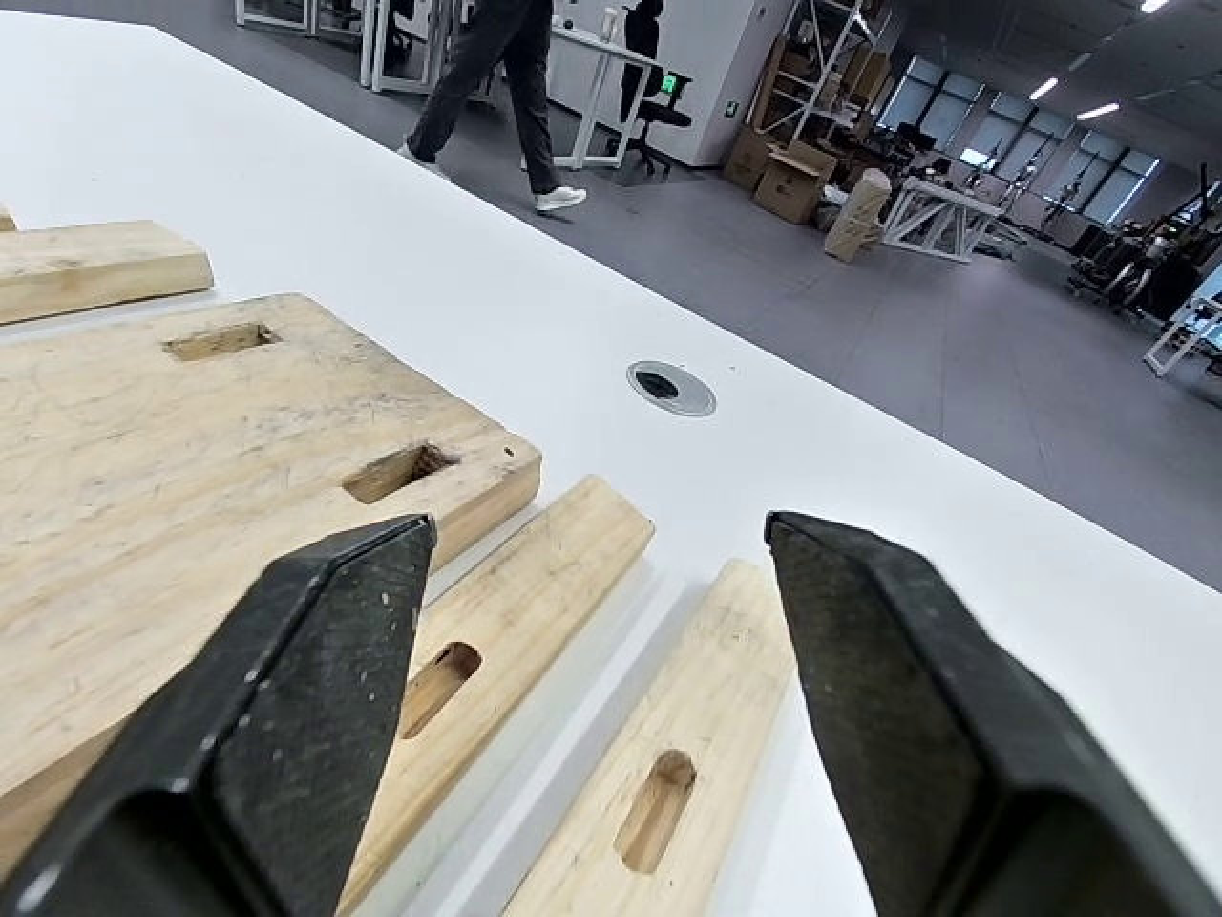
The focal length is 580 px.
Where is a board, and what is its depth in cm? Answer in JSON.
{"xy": [642, 839], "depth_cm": 13.8}
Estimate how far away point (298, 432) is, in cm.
18.7
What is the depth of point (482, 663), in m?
0.156
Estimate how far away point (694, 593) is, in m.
0.228
